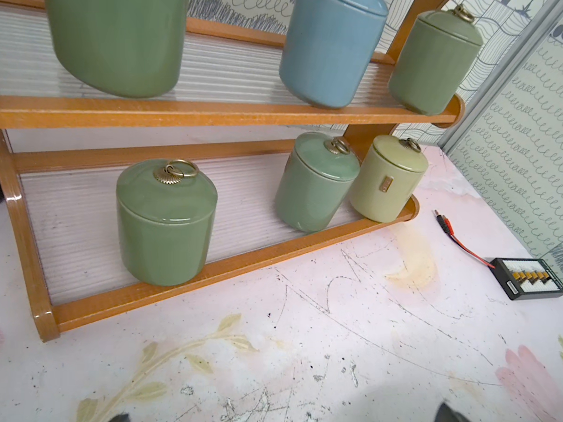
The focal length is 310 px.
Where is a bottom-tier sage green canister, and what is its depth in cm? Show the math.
Location: (167, 197)
Opposite edges: (167, 159), (167, 285)
Apparent size = 285 − 159 = 126 px
Physical size ≈ 9.7 cm
Distance from the camera = focal length × physical size / apparent size = 310 × 9.7 / 126 = 23.9 cm
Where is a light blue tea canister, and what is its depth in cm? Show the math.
Location: (338, 19)
Opposite edges: (288, 29), (373, 52)
Apparent size = √((373 − 288)² + (52 − 29)²) = 88 px
Physical size ≈ 7.1 cm
Distance from the camera = focal length × physical size / apparent size = 310 × 7.1 / 88 = 25.0 cm
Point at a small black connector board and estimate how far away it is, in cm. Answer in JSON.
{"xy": [527, 279], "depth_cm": 52.0}
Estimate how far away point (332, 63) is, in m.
0.253
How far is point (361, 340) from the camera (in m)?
0.350
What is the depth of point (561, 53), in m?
0.617
